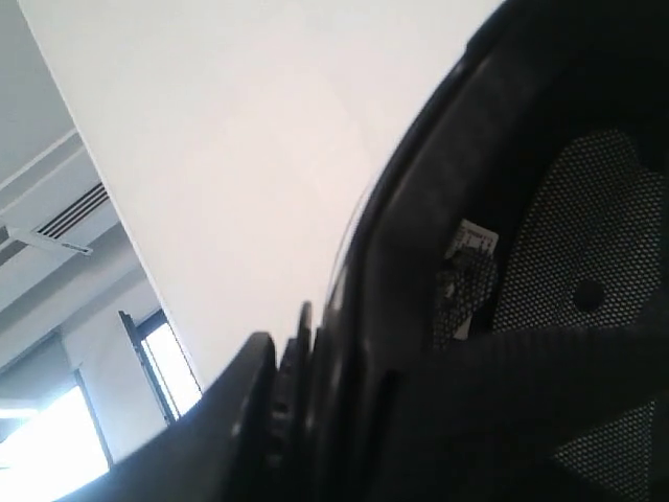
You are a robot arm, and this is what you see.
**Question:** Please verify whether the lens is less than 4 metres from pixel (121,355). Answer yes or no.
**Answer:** Yes

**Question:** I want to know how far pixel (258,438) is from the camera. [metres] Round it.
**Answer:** That's 0.08 metres.

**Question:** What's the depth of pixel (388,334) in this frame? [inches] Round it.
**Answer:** Somewhere near 3 inches.

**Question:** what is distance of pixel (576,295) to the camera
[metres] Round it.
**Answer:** 0.18 metres, roughly.

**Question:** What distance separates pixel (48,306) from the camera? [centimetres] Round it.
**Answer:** Around 291 centimetres.

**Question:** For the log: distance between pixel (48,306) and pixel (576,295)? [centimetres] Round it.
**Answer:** About 323 centimetres, straight-line.

